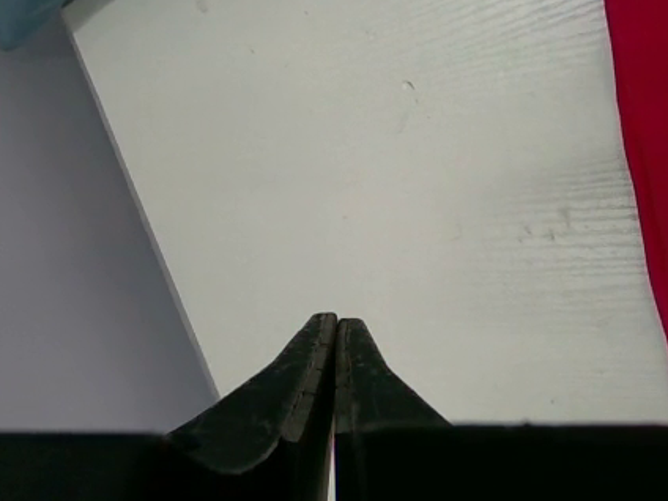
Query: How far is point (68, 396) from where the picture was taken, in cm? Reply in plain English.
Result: The camera sees point (68, 396) at a depth of 39.3 centimeters.
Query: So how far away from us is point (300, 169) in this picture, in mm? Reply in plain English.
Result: Along the camera's viewing axis, point (300, 169) is 300 millimeters out.
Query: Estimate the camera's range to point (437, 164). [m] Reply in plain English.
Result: In this image, the depth of point (437, 164) is roughly 0.259 meters.
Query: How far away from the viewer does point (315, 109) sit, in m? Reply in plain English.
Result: The z-distance from the camera to point (315, 109) is 0.281 meters.
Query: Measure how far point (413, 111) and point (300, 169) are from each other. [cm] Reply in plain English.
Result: Point (300, 169) lies at a distance from point (413, 111) of about 6.9 centimeters.
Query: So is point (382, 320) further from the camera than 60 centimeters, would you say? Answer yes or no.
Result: no
